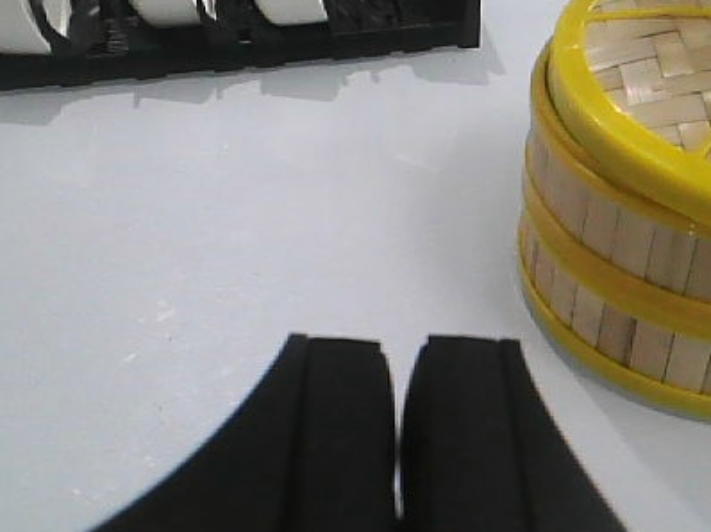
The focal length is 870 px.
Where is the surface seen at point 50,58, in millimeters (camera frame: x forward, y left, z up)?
(682, 234, 161)

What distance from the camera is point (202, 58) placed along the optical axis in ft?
2.27

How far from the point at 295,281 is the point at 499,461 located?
43.9cm

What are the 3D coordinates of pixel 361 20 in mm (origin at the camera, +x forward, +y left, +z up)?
(702, -5, 200)

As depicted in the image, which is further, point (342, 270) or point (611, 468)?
point (342, 270)

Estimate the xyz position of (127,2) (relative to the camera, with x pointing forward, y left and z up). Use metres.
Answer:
(0.742, 0.192, 0.223)

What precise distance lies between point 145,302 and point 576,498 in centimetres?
45.8

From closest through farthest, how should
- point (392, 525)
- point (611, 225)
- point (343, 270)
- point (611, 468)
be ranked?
point (392, 525) → point (611, 225) → point (611, 468) → point (343, 270)

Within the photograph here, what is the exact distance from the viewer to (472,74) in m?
0.68

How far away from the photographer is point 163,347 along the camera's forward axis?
49.4 cm

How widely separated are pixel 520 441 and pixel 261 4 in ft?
2.05

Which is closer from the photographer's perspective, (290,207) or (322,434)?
(322,434)

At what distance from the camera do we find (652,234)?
377 mm

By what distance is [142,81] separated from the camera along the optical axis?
27.41 inches

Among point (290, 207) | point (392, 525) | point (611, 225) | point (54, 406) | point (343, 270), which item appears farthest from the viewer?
point (290, 207)

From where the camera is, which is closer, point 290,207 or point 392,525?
point 392,525

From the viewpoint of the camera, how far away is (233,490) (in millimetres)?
82

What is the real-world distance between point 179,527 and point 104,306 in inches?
18.23

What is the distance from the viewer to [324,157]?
0.61 m

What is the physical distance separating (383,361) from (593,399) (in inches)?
14.39

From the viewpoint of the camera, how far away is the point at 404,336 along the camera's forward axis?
19.20 inches

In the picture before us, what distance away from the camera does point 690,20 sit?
1.354ft

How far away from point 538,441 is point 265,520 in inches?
1.22
